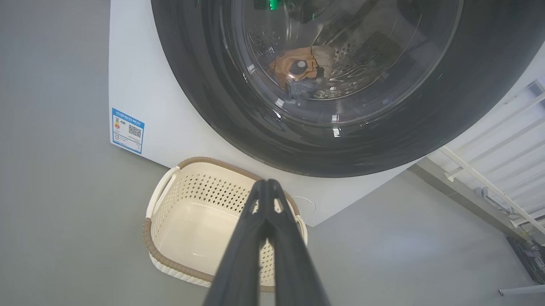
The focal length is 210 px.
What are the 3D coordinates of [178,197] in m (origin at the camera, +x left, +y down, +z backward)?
(0.207, 0.107, -0.445)

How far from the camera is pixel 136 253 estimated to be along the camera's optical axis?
14.21 inches

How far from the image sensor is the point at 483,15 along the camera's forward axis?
0.701 ft

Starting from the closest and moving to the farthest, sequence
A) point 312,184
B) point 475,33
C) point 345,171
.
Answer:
point 475,33
point 345,171
point 312,184

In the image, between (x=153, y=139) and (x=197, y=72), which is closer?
(x=197, y=72)

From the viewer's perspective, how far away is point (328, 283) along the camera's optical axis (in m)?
0.507

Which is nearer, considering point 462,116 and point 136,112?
point 462,116

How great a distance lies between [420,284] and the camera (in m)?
0.666

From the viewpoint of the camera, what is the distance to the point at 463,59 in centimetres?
24.4

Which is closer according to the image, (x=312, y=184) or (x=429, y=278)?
(x=312, y=184)

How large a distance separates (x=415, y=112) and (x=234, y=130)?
0.900 feet

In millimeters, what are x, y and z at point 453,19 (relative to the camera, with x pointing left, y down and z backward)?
(-213, -154, -229)

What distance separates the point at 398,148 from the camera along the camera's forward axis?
321mm

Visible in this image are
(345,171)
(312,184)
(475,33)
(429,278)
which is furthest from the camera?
(429,278)

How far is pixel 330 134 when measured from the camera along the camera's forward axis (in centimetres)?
34.4

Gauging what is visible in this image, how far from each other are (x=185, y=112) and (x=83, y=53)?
484 mm

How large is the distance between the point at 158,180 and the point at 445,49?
22.24 inches

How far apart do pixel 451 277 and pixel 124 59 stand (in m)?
1.241

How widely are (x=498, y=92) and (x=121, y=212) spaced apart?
630 mm

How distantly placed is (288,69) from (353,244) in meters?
0.560

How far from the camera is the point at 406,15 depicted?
0.270m

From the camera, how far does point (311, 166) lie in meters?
0.356

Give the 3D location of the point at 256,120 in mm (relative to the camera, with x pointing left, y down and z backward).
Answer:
(26, -45, -330)
